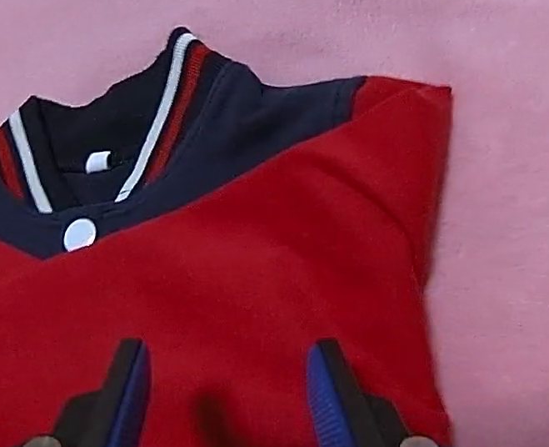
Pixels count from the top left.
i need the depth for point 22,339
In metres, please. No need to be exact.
Approximately 0.20 m.
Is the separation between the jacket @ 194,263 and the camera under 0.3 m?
Yep.
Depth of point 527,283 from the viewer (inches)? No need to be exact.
5 in from the camera.
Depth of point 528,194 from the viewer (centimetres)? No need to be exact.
Maybe 14 cm.
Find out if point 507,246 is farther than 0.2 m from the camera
Nope.
